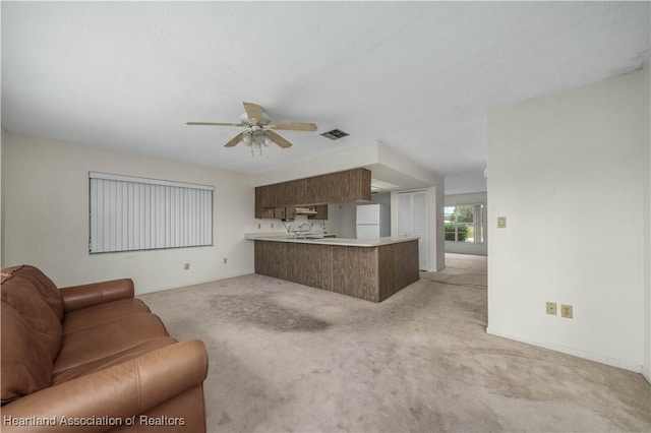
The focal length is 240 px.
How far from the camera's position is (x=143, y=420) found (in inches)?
40.1

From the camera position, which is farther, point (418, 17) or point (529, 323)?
point (529, 323)

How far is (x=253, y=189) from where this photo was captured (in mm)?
5742

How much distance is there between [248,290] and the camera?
422 centimetres

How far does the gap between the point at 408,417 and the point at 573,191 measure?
7.59ft

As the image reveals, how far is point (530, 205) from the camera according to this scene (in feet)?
7.52

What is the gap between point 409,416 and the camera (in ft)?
4.68

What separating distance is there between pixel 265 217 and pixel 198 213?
1.43 metres

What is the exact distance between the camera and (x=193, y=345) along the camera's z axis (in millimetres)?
1141

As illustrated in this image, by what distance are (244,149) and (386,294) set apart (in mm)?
3172

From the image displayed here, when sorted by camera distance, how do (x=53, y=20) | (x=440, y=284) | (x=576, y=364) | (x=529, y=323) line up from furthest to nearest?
(x=440, y=284) → (x=529, y=323) → (x=576, y=364) → (x=53, y=20)

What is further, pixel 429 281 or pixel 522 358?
pixel 429 281

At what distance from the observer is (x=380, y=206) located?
6.68 meters

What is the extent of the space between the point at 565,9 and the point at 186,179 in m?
5.19

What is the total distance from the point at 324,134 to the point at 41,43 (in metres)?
2.43

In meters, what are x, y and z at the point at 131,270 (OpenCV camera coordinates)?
(-3.22, 0.90, 3.94)

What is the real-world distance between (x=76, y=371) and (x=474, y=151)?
4930 mm

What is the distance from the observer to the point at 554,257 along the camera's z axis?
2168mm

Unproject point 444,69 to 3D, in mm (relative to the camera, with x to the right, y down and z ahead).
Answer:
(913, -1132, 1826)

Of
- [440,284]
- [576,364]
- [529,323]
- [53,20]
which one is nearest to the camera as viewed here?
[53,20]

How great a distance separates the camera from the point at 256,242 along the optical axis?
18.7ft

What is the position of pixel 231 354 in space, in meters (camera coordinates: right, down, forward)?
(-0.85, 1.24, 2.13)
